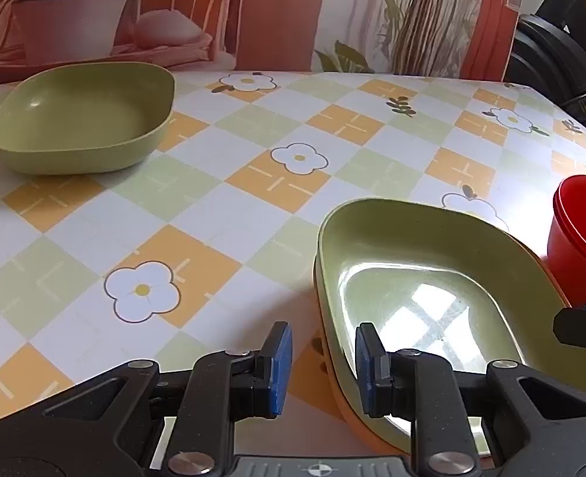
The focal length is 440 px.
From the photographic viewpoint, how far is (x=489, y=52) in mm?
701

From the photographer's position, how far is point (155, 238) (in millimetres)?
261

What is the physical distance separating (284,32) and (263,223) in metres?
0.402

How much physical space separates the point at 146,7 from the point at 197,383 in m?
0.526

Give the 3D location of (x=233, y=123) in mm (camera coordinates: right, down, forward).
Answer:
(-52, -98, 369)

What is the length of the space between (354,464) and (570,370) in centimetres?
17.6

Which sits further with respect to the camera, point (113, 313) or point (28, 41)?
point (28, 41)

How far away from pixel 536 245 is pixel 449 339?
0.158 metres

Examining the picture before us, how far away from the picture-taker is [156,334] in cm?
21.3

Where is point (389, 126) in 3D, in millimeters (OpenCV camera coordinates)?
(91, -107, 405)

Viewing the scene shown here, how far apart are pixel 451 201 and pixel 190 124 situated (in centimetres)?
22.4

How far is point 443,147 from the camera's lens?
0.394 metres

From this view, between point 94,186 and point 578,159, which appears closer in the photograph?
point 94,186

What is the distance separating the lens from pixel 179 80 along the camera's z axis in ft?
1.384

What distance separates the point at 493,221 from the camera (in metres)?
0.321

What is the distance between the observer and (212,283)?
242mm

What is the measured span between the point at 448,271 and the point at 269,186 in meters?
0.139

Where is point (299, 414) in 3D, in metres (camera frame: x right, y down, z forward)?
(0.002, 0.081, 0.193)

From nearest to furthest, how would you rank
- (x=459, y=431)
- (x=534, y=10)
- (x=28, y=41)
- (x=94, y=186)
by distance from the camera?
(x=459, y=431)
(x=94, y=186)
(x=28, y=41)
(x=534, y=10)

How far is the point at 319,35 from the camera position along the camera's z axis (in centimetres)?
59.5

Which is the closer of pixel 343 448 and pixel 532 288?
pixel 343 448

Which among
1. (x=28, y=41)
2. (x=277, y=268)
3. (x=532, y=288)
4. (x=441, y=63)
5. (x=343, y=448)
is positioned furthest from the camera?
(x=441, y=63)

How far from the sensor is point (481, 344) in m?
0.206
